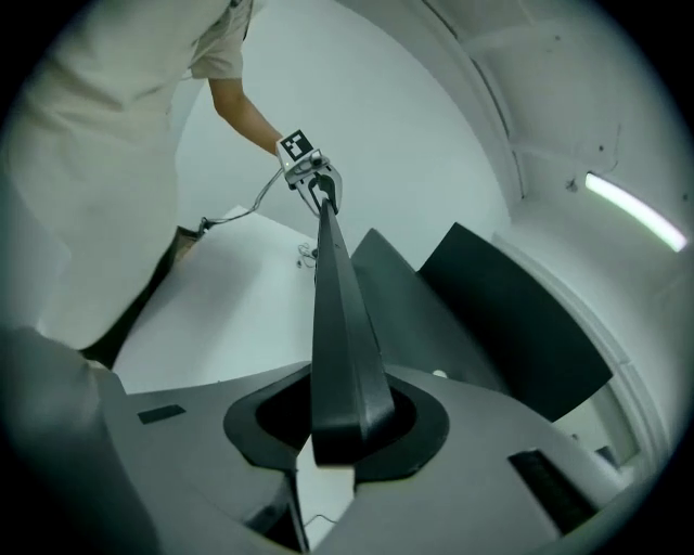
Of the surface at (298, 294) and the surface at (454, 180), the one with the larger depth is the surface at (454, 180).
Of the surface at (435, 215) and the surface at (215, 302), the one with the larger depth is the surface at (435, 215).
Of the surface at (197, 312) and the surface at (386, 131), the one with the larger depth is the surface at (386, 131).
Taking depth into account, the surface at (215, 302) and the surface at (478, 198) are 272 centimeters apart.
